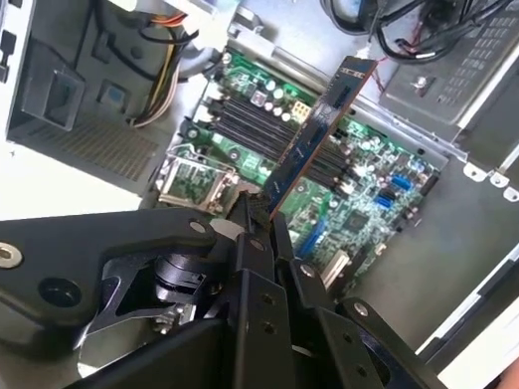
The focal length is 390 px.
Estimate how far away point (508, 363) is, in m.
0.558
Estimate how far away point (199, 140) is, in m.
0.367
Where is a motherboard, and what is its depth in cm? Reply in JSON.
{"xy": [367, 188], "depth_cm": 39.7}
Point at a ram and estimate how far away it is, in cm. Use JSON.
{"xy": [318, 124], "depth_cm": 14.9}
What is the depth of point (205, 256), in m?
0.115
